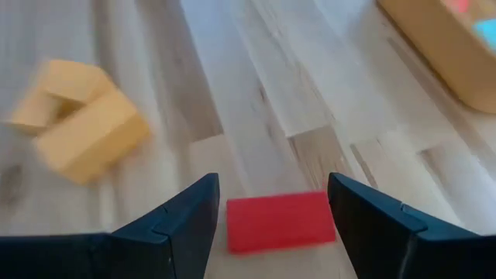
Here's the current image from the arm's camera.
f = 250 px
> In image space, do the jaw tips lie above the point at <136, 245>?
Yes
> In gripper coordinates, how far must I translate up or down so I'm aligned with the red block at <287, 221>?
4.0 cm down
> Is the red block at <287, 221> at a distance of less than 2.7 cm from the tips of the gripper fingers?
No
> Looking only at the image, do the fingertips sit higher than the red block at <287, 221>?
Yes
